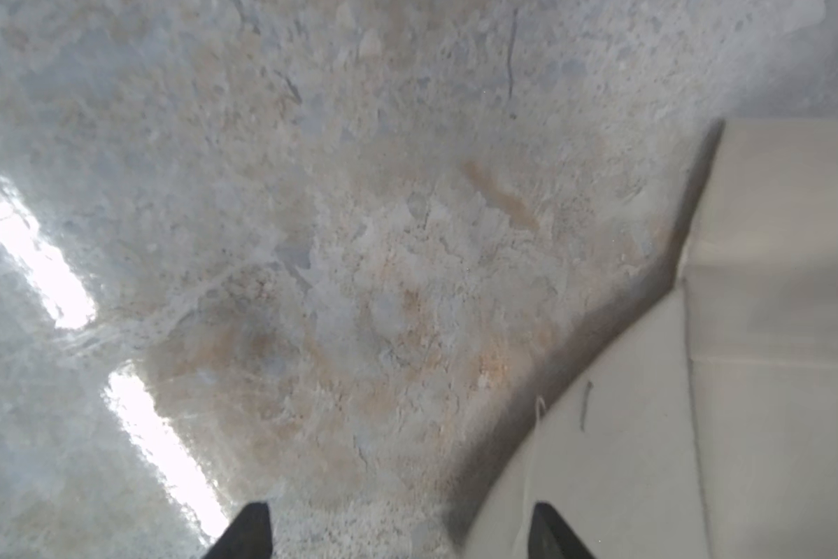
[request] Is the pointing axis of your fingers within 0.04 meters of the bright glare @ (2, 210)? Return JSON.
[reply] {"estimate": false}
